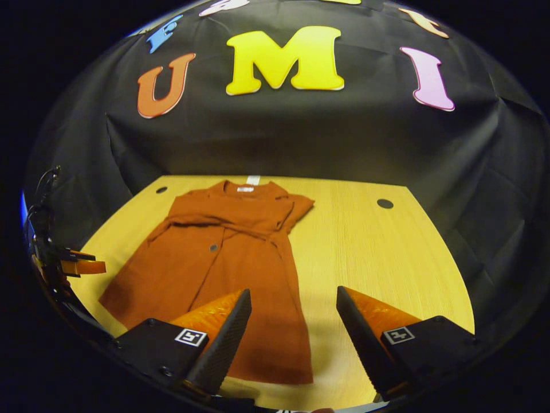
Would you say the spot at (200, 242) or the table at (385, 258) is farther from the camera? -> Looks like the spot at (200, 242).
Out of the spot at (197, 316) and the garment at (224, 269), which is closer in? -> Closer: the spot at (197, 316)
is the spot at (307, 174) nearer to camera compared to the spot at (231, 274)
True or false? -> False
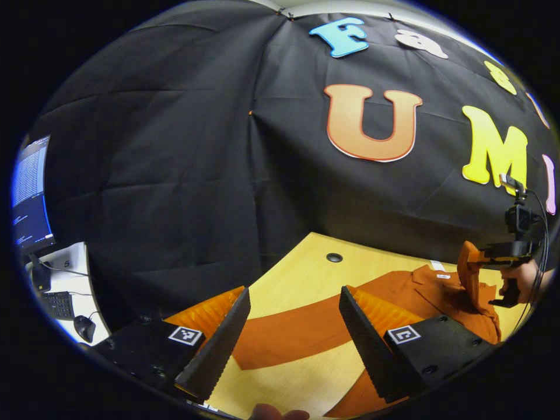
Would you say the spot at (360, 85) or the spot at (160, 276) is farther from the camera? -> Looks like the spot at (160, 276).
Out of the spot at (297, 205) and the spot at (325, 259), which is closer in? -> Closer: the spot at (325, 259)
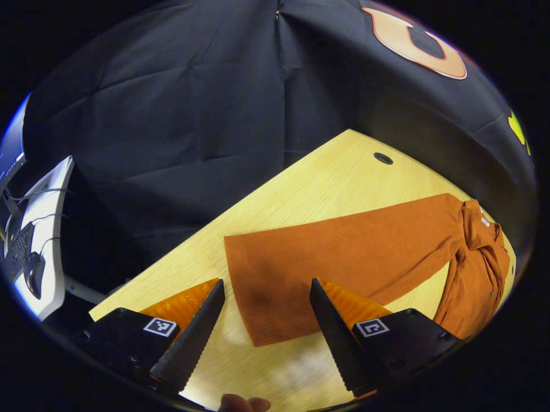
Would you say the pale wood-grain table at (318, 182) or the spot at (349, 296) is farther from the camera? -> Looks like the pale wood-grain table at (318, 182).
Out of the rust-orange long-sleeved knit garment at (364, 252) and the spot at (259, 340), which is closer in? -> Closer: the spot at (259, 340)
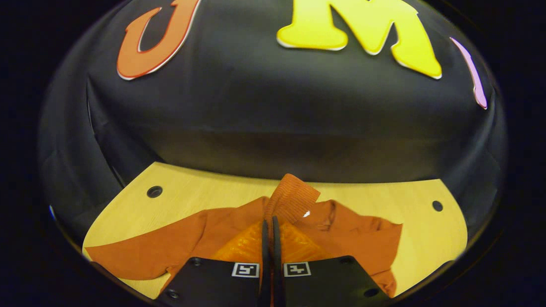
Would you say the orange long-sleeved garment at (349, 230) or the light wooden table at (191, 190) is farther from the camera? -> Looks like the light wooden table.
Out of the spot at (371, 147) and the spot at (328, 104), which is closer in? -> Closer: the spot at (328, 104)
